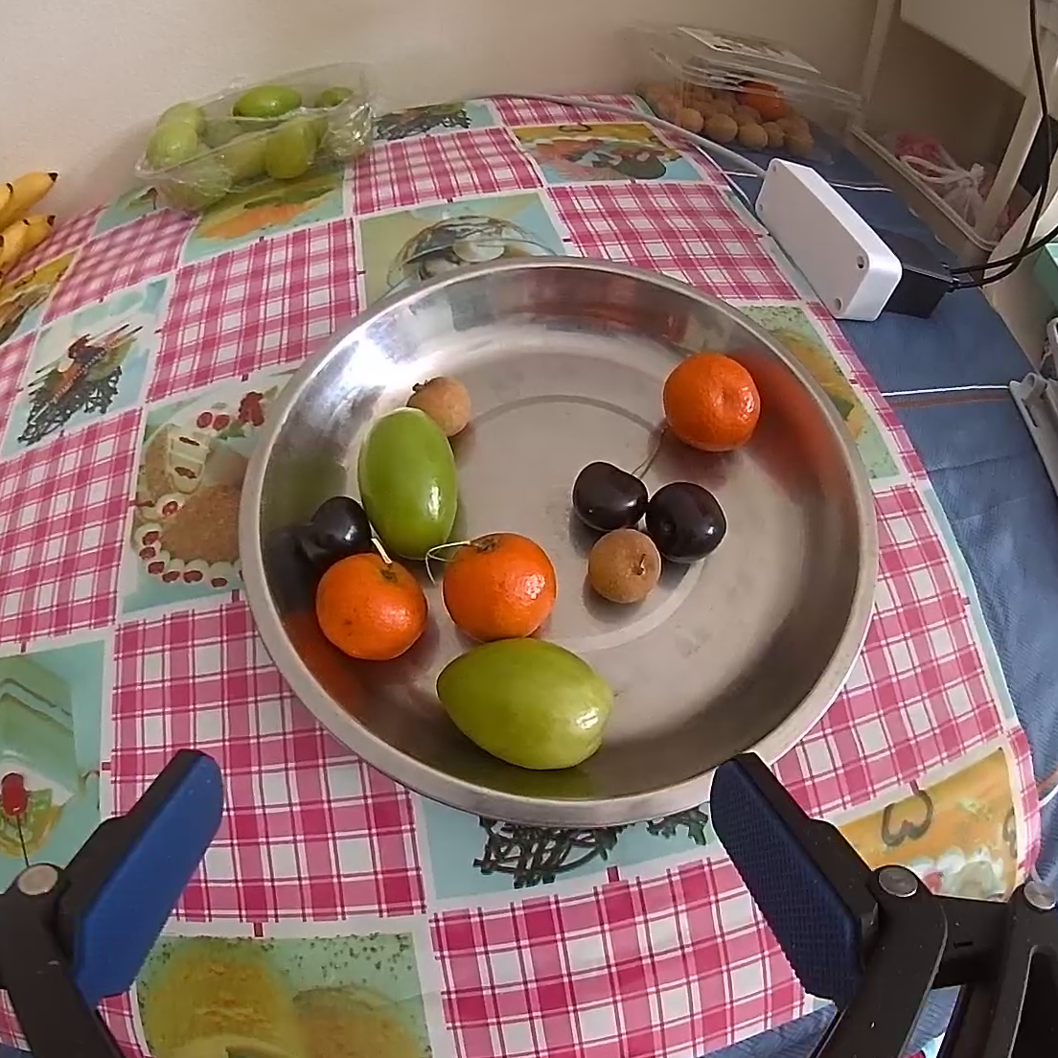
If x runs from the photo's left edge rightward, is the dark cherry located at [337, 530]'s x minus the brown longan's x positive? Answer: no
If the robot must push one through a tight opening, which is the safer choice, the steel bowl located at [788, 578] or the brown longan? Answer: the brown longan
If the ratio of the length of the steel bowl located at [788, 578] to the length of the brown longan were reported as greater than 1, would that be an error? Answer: no
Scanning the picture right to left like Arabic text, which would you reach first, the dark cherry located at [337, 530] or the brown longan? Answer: the brown longan
